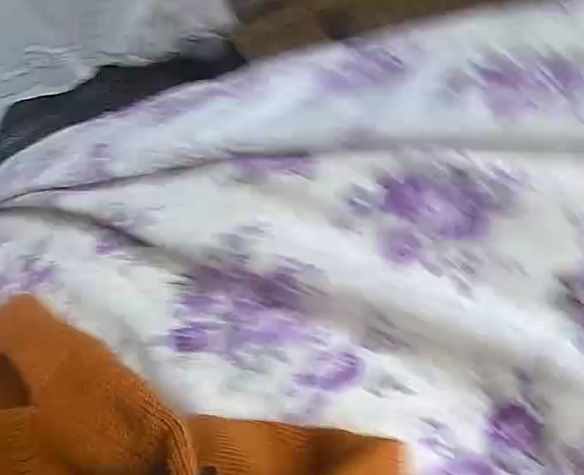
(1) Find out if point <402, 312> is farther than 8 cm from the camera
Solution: Yes.
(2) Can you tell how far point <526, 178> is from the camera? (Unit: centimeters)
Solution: The camera is 15 cm from point <526, 178>.
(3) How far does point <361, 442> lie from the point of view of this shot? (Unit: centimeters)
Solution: 10 cm from the camera.
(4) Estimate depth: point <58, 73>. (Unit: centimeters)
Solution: Point <58, 73> sits about 48 cm away.
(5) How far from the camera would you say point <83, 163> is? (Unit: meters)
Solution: Its depth is about 0.27 m.
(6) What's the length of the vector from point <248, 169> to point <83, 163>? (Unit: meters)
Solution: About 0.11 m.
